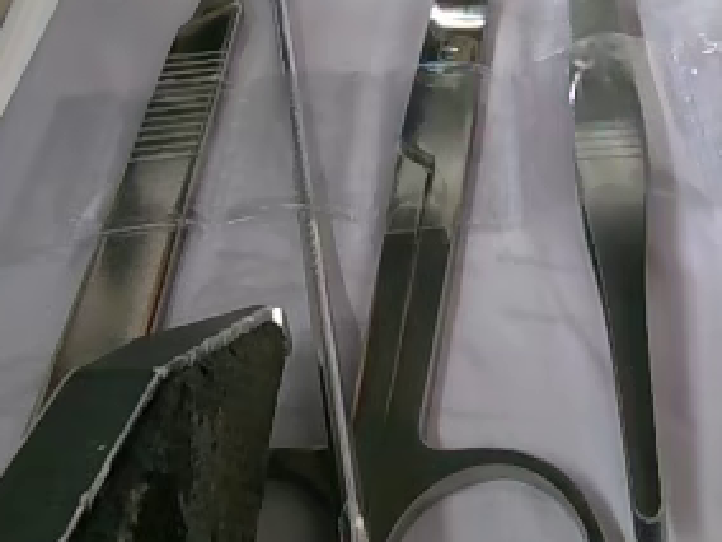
front-most of the straight silver tweezers located at 606,258, the ridged silver handle located at 179,159 - The straight silver tweezers
the thin probe located at 326,337 depth - 11 centimetres
point 293,138 range from camera - 13 centimetres
point 685,217 distance to camera - 11 centimetres
distant one of point 166,520, point 410,352 - Point 410,352
